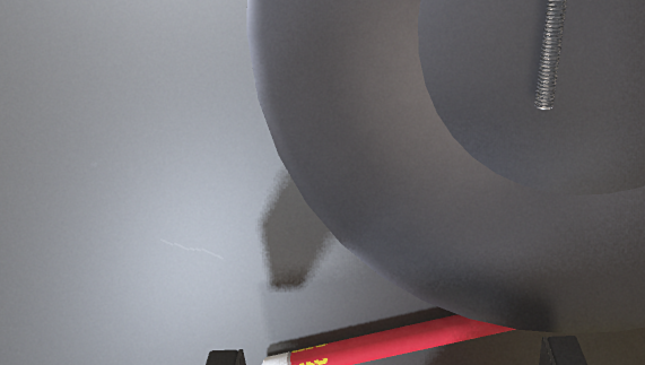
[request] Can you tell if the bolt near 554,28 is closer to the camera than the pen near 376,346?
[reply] Yes.
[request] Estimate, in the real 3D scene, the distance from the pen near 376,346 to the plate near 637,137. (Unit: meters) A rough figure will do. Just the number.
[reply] 0.09
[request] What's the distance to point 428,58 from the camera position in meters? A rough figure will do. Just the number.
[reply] 0.13
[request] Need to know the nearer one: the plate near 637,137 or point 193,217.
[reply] plate near 637,137
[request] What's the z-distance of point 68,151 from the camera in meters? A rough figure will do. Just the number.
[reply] 0.15
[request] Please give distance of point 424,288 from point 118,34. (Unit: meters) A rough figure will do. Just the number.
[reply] 0.09
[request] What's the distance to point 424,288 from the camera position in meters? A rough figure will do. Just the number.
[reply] 0.14
